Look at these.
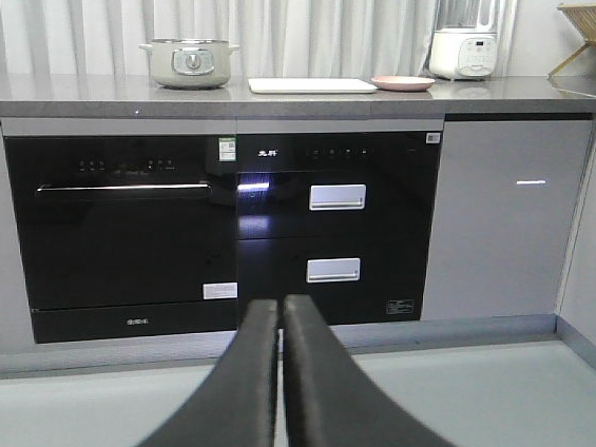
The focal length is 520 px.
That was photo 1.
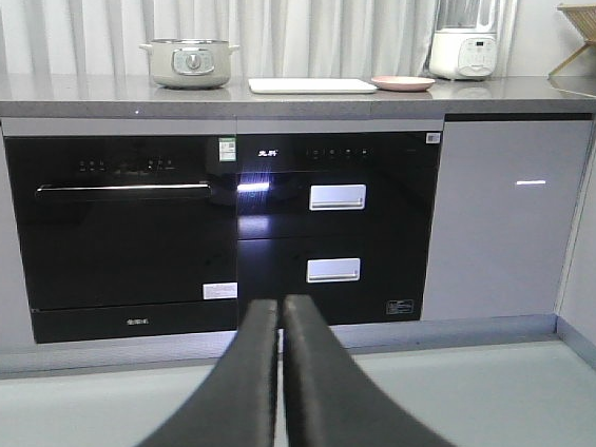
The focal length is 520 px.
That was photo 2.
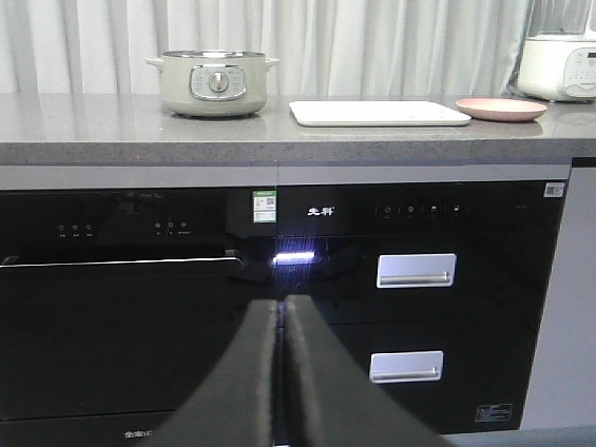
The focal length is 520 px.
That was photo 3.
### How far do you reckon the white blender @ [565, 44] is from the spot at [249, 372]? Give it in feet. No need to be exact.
5 feet

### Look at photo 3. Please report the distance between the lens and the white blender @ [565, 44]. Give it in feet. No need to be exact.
5 feet

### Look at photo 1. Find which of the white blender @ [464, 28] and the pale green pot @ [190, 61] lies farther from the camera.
the white blender

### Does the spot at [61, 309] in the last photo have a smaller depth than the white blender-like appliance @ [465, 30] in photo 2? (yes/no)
yes

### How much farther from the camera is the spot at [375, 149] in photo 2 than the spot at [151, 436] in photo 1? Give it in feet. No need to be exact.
5 feet

